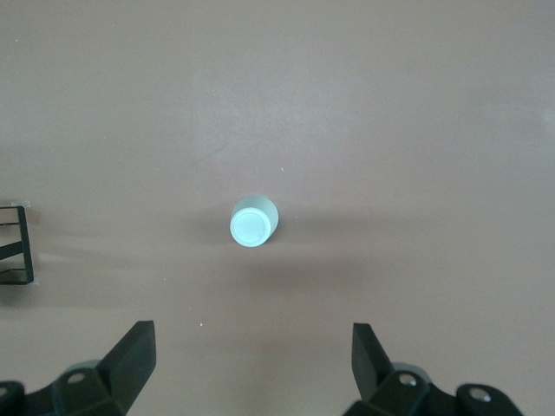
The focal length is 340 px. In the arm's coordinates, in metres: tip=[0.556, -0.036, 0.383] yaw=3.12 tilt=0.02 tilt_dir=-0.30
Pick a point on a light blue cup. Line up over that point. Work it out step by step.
Light blue cup: pixel (255, 217)
Spot straight below the gripper: (273, 225)
Gap right in the picture ~ -0.024 m
Gap up in the picture ~ 0.016 m
Picture right, in the arm's axes = (cos(yaw), sin(yaw)) = (cos(3.12), sin(3.12)) = (-1.000, 0.022)
Picture up, in the arm's axes = (-sin(yaw), cos(yaw)) = (-0.022, -1.000)
Move = gap right * picture right + gap up * picture up = -0.024 * (-1.000, 0.022) + 0.016 * (-0.022, -1.000) = (0.024, -0.017) m
Goal = tip + move = (0.556, -0.036) + (0.024, -0.017) = (0.580, -0.053) m
Distance to move = sqrt(0.024**2 + (-0.017)**2) = 0.029 m
Lined up to begin with (within 0.02 m)? 0.029 >= 0.02, so no
